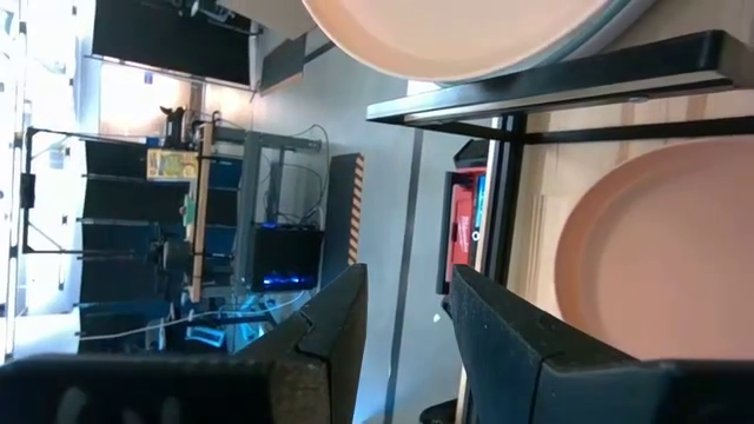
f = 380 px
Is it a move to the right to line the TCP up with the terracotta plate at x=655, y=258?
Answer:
Yep.
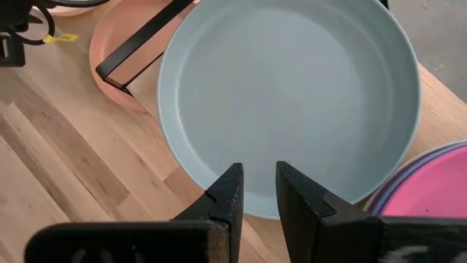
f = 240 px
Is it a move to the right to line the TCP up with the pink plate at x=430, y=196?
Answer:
Yep.
